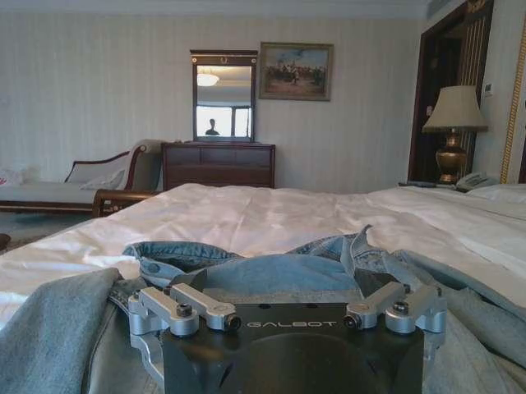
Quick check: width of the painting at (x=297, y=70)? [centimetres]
77.8 cm
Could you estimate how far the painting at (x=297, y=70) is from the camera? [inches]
141.8 in
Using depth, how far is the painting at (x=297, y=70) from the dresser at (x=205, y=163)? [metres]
1.472 m
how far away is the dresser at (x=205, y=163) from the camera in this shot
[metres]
3.312 m
